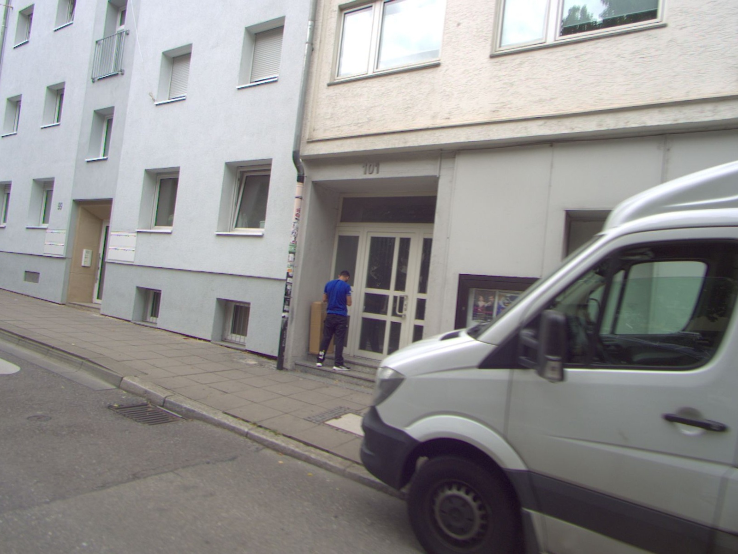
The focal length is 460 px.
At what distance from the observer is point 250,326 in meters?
8.65

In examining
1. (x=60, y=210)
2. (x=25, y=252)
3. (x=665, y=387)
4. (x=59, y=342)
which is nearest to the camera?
(x=665, y=387)

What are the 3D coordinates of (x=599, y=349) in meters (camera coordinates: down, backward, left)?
(0.37, -2.39, -1.24)

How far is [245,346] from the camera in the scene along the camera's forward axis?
9.02m

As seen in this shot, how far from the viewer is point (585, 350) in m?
2.44

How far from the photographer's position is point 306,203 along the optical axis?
782 centimetres

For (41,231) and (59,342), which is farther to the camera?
(41,231)

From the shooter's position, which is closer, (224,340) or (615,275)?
(615,275)

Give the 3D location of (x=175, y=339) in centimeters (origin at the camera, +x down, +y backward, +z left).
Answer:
(121, -920, 387)

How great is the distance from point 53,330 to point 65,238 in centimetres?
502

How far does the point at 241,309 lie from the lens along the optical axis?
9359 mm

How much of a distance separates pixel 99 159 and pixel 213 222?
4.86m

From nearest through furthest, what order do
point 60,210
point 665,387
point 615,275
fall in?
point 665,387 → point 615,275 → point 60,210

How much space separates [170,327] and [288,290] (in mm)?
3868

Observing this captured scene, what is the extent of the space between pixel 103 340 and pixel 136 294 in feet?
9.54

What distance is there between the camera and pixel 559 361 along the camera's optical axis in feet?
6.95

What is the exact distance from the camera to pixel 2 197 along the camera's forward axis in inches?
600

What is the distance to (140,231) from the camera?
10682 mm

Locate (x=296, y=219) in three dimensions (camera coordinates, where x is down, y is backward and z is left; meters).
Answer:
(-0.93, -7.68, 1.21)

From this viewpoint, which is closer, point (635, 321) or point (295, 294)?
point (635, 321)

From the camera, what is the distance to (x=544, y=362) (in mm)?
2292

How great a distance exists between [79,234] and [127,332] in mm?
4940

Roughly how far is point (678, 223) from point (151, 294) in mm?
11015
